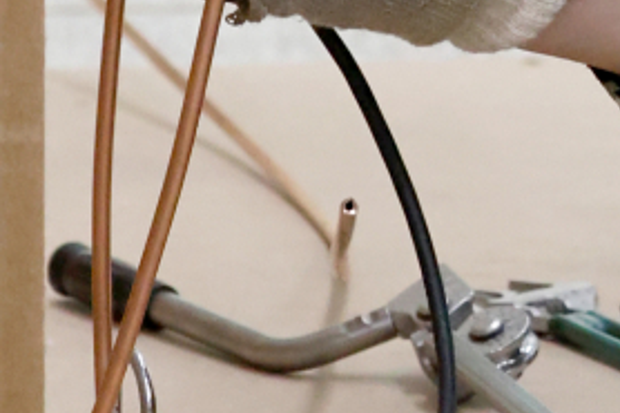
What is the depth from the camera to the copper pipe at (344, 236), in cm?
215.7
